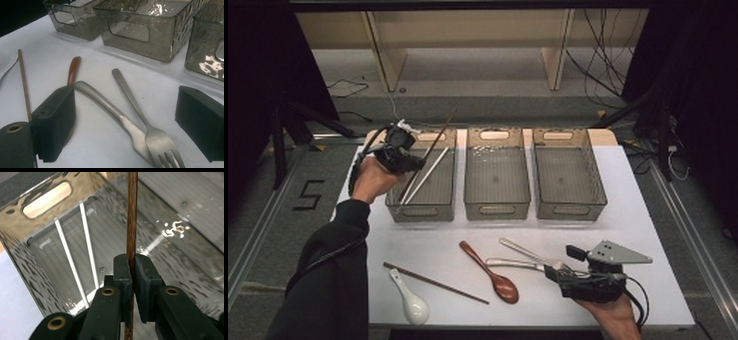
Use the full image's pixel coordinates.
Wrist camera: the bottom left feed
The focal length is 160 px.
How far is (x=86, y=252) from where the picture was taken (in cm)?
25.6

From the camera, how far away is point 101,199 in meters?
0.277

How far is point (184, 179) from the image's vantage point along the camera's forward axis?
11.32 inches

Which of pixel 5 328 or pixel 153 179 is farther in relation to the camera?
pixel 153 179

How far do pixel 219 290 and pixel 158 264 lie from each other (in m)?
0.095

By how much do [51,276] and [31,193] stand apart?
0.408 feet

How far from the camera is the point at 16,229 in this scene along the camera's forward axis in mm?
248

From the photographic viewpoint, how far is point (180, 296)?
6.4 centimetres

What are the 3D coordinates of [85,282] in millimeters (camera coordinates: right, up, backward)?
(-40, -41, -239)

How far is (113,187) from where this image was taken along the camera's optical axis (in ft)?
0.672

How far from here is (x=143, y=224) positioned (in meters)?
0.200

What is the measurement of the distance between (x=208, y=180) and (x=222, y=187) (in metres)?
0.028

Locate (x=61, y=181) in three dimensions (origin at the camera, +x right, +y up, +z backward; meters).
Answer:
(-0.076, 0.112, -0.235)

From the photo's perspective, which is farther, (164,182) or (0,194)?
(0,194)

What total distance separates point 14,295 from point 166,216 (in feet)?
0.836

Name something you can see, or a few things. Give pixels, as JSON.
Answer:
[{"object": "dark wooden chopstick", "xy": [131, 213]}]

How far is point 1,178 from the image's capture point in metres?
1.281

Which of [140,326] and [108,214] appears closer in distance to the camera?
[140,326]
